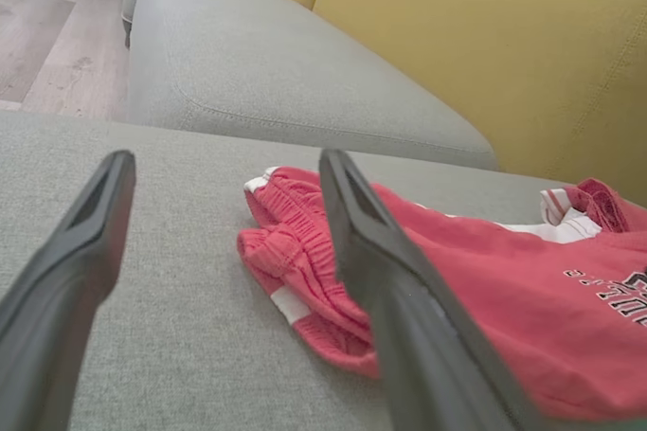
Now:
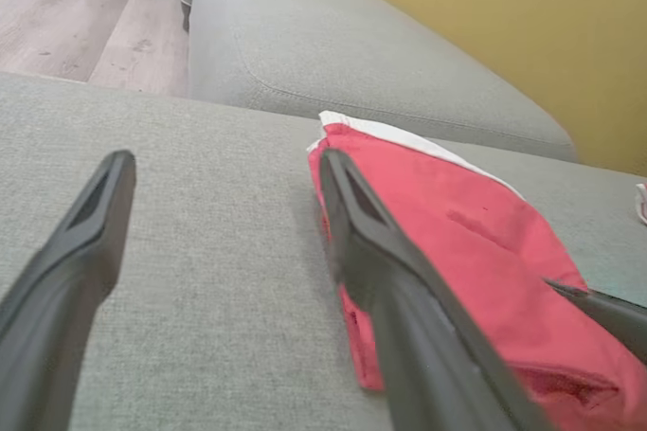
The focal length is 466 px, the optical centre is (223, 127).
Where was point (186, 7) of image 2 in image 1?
[127, 24]
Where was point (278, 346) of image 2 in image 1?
[172, 381]
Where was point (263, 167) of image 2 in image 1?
[177, 191]
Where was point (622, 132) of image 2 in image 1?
[537, 138]
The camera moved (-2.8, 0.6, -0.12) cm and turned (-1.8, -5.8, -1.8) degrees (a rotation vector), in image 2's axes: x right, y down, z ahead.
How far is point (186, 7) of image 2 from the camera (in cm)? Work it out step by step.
In image 1: (127, 24)
Lens distortion: small
Corrected for the turn = (127, 24) rotated by (1.8, 5.8, 1.8) degrees = (178, 8)
Disparity in x = 178 - 186 = -8 px, too small to triangulate
Depth: about 180.9 cm
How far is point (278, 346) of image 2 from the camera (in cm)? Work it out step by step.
In image 1: (172, 381)
Lens distortion: small
Corrected for the turn = (172, 381) rotated by (1.8, 5.8, 1.8) degrees = (212, 360)
Disparity in x = 212 - 278 = -66 px
Pixels from centre = 212 - 223 = -11 px
Depth = (focal length * move right - pixels from centre * move ahead) / disparity = (466 * (-2.8) - (-11) * (-0.12)) / (-66) = (-1304.8 - 1.32) / (-66) = -1306.12 / (-66) = 19.8 cm
